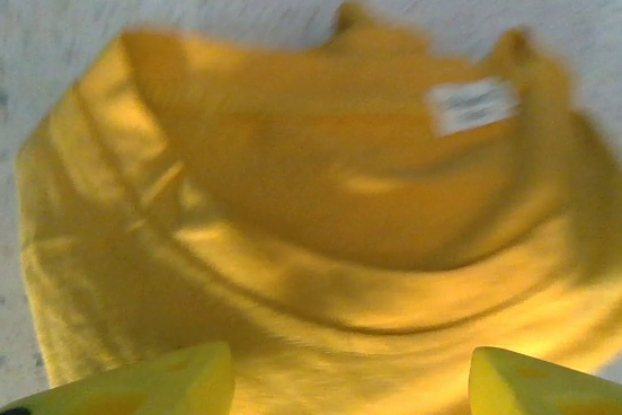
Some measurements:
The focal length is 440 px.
### How far does the t-shirt located at (363, 208) lie from the point of view of this shot, in centimeters?
12.0 cm.

### need to line up on the small white tag located at (469, 106), how much each way
Use centimeters.
Right: 3.9 cm, up: 3.6 cm.

### vertical offset, wrist-cam image, gripper line to the t-shirt located at (363, 208)
Use centimeters.
Up: 1.8 cm.

### How far to the side of the end effector does the t-shirt located at (363, 208) lie, in centimeters?
Right: 0.3 cm.

### What depth does the camera see the small white tag located at (469, 106) at, in centimeters?
14.8 cm.

